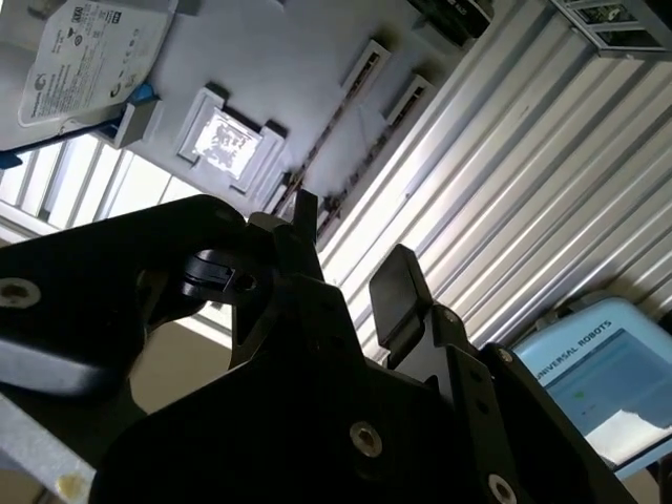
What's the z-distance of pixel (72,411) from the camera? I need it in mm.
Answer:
63 millimeters
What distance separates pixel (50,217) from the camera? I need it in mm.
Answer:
338 millimeters
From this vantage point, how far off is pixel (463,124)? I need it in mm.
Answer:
302 millimeters
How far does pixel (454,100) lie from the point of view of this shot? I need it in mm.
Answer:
294 millimeters
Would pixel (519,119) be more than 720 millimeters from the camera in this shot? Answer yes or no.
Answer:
no
